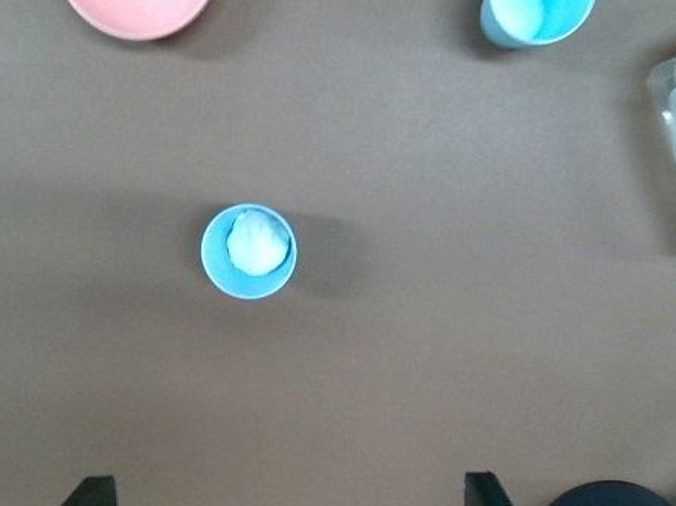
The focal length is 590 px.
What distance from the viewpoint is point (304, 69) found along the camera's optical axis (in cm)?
52.7

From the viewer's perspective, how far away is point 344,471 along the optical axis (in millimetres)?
593

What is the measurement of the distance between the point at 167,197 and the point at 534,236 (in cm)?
34.3

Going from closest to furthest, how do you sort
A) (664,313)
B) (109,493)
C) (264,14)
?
(109,493) → (264,14) → (664,313)

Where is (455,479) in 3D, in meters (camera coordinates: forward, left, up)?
(0.591, -0.119, -0.229)

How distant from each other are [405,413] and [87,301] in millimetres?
329

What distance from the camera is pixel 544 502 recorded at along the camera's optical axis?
1.948 feet

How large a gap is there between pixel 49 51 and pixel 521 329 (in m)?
0.505

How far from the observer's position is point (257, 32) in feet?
1.714

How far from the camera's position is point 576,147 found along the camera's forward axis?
20.98 inches

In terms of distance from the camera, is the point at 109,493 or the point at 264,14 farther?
the point at 264,14

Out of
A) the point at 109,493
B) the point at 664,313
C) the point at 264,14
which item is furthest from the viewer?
the point at 664,313

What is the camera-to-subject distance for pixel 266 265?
1.819 feet

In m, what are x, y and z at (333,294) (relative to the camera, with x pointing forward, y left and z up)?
(0.562, 0.004, -0.040)

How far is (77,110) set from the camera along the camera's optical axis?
53.8 cm

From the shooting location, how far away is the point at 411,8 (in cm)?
51.6

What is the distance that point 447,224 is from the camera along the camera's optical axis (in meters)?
0.548

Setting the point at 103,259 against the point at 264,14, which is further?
the point at 103,259

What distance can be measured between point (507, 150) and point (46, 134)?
0.422 meters

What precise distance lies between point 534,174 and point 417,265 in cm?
13.5

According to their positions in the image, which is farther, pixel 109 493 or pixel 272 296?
pixel 272 296

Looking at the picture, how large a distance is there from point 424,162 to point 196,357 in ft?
0.946

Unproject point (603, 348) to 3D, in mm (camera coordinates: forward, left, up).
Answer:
(564, -254, -92)
